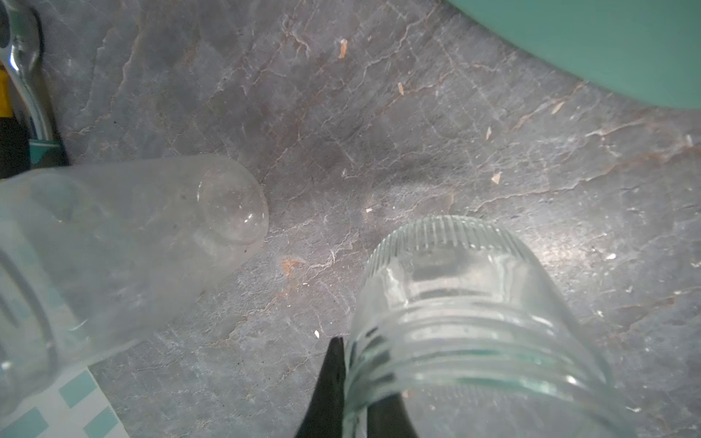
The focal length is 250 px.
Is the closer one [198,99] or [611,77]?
[611,77]

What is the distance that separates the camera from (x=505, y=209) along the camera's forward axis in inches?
5.61

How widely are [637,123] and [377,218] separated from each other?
5.40 inches

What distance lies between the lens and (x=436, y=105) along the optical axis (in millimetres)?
136

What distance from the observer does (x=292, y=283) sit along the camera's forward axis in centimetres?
18.8

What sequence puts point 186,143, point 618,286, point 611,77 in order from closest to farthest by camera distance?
point 611,77 < point 618,286 < point 186,143

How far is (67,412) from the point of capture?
12.48 inches

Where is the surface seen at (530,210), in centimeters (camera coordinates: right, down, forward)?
(10.1, -0.1, 14.0)

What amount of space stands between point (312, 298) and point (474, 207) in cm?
12.9

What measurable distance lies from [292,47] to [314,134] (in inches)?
1.84

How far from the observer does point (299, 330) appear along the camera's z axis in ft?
0.65

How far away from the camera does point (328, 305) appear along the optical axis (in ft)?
0.61

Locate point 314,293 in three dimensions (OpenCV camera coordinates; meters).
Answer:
(-0.030, 0.057, 0.186)

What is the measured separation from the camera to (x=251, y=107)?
0.16 m

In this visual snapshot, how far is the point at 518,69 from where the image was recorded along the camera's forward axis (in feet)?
0.41

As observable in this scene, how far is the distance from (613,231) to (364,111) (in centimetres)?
15.1

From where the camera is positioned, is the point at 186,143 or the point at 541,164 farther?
the point at 186,143
